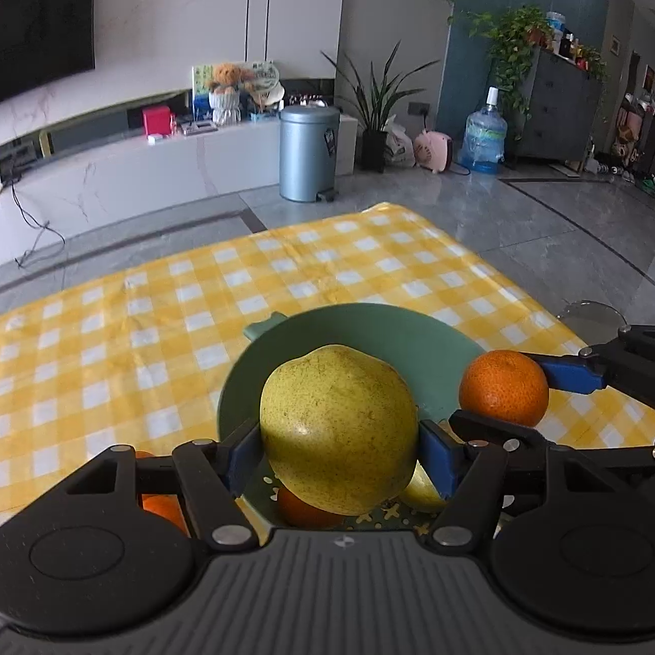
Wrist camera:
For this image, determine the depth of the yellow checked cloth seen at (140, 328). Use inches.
approx. 14.6in
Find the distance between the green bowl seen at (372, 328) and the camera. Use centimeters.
approx. 30.5cm
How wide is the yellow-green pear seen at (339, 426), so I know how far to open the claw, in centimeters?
approx. 5.7cm
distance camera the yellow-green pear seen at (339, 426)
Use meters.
approx. 0.118m
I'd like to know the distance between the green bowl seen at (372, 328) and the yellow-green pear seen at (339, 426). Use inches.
approx. 7.6in
